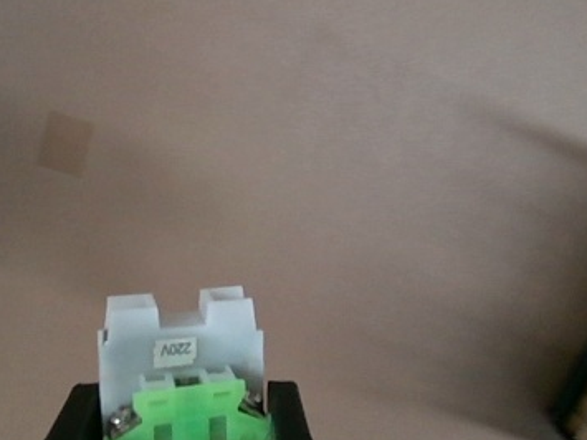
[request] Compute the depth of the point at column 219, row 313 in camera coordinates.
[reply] 149 mm
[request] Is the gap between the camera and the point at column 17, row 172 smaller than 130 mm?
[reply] no
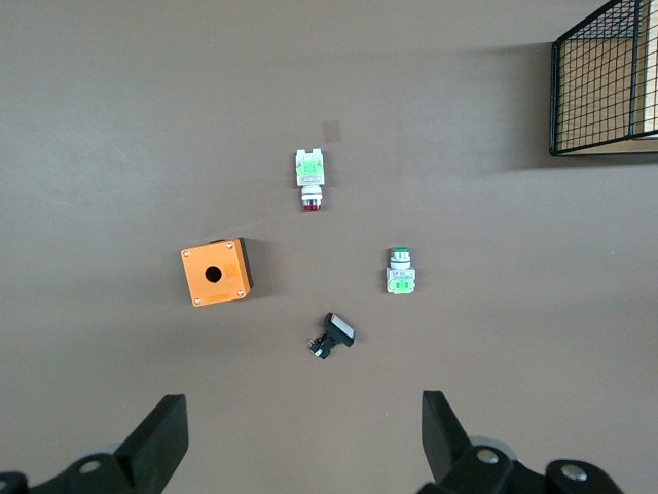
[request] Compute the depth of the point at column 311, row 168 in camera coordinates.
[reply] 542 mm
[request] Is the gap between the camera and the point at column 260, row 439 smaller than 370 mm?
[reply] no
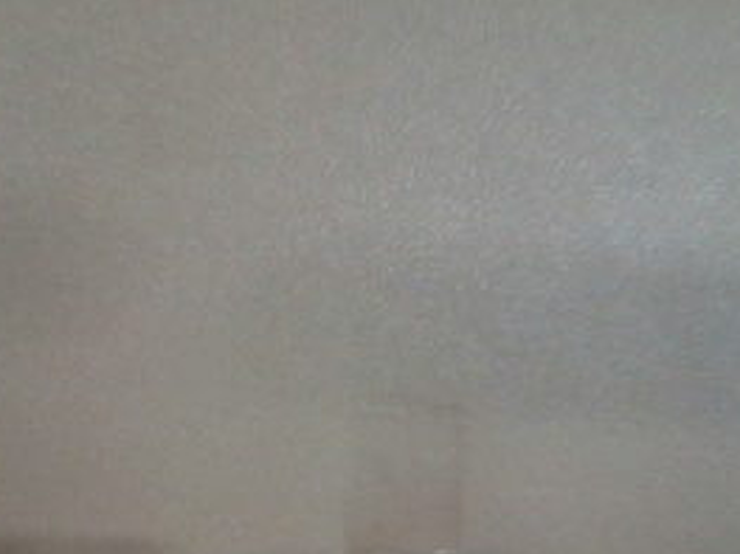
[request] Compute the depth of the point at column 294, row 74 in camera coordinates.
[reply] 201 mm
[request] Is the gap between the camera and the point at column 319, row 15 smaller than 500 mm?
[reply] yes
